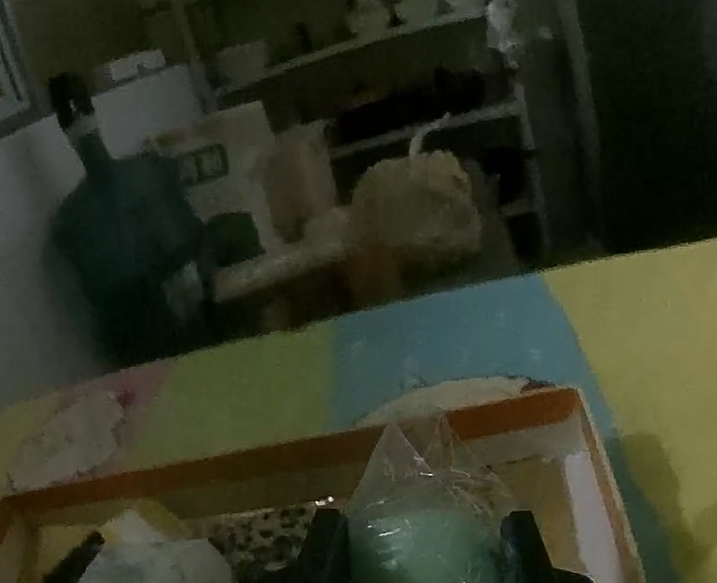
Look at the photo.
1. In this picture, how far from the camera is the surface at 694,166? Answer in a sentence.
Along the camera's viewing axis, the surface at 694,166 is 1.56 m out.
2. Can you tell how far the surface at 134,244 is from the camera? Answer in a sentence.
The surface at 134,244 sits 0.96 m from the camera.
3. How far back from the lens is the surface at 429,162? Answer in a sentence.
The camera is separated from the surface at 429,162 by 1.05 m.
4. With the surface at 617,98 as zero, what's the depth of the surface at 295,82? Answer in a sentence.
Relative to the surface at 617,98, the surface at 295,82 is further back by 0.42 m.
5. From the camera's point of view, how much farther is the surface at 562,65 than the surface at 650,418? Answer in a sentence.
Subtracting the depth of the surface at 650,418 from that of the surface at 562,65 gives 1.52 m.
